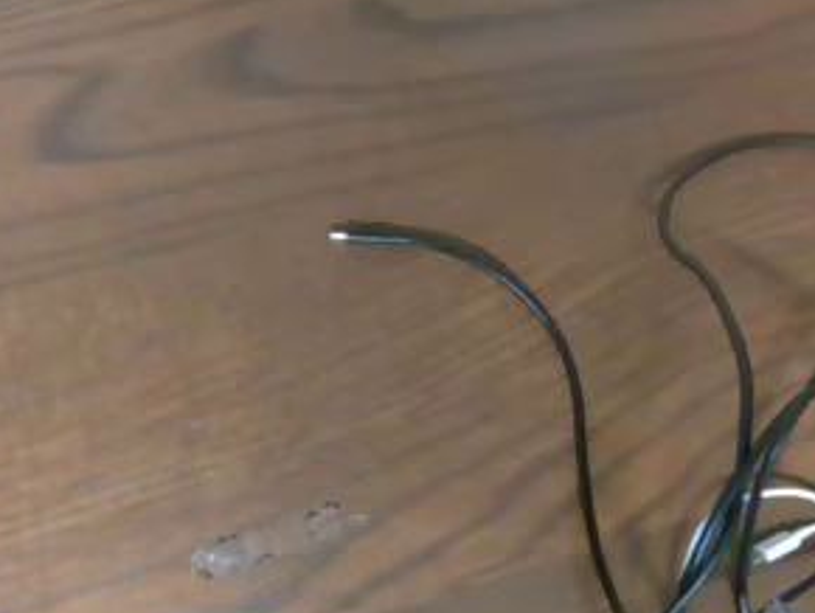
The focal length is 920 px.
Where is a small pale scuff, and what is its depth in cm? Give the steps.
Pixel: (310, 530)
Opposite edges: (191, 564), (364, 515)
Apparent size = √((364 - 191)² + (564 - 515)²) = 180 px
Real size ≈ 8.2 cm
Depth = focal length × real size / apparent size = 920 × 8.2 / 180 = 41.9 cm
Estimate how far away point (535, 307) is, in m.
0.427
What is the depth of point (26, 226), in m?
0.439
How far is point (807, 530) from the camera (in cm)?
40.8
